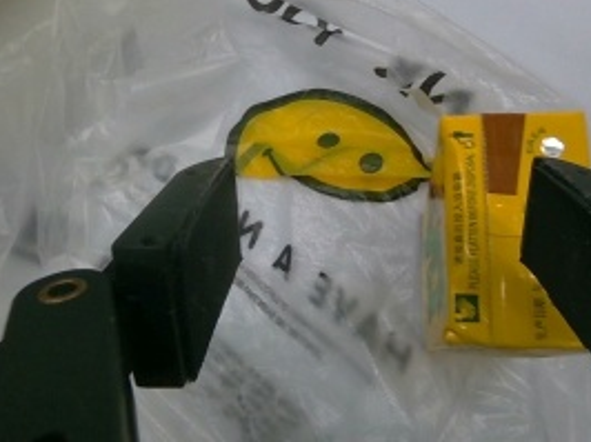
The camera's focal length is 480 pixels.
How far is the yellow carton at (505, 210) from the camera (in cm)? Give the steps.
Real span ≈ 6.2 cm
Opposite edges: (499, 346), (511, 113)
Span in the image = √((511 − 499)² + (346 − 113)²) = 233 px
Distance from the camera = focal length × real span / span in the image = 480 × 6.2 / 233 = 12.8 cm
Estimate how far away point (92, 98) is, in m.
0.244
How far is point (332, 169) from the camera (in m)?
0.245
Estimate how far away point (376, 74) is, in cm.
24.9
